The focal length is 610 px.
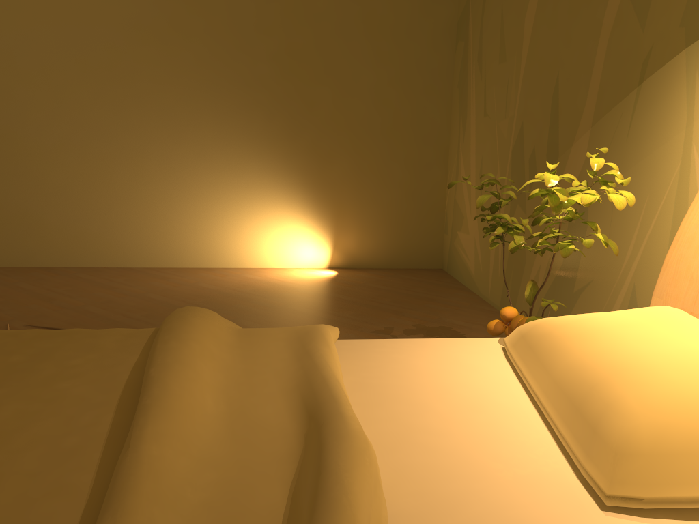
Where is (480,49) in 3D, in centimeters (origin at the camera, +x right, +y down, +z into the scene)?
(84, -136, 387)

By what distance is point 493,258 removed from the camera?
363 centimetres

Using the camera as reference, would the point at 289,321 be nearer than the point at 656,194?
No

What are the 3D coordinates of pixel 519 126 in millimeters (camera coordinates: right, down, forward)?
(914, -730, 3263)

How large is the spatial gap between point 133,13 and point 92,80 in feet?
1.71

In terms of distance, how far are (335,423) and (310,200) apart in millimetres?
3591

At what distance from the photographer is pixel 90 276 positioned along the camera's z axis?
4061 mm

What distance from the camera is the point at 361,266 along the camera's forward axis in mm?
4604

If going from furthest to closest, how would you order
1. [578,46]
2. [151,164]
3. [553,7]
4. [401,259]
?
[401,259] → [151,164] → [553,7] → [578,46]

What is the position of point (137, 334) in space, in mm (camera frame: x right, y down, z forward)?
(-555, 190, 1586)

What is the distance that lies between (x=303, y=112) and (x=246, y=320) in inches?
70.7

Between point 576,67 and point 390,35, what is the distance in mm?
1939

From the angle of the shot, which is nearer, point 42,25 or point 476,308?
point 476,308

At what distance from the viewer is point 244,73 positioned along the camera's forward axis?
166 inches

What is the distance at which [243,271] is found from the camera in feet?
14.4

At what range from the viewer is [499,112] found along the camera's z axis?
11.6ft

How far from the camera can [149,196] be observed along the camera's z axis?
4.30m

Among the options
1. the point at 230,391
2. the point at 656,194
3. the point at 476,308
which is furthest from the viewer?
the point at 476,308

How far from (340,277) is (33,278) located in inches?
80.1

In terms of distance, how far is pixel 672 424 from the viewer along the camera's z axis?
1.00 meters

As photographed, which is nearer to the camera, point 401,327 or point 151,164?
point 401,327

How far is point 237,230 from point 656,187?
2.99 metres

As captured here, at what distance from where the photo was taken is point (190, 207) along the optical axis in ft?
14.3
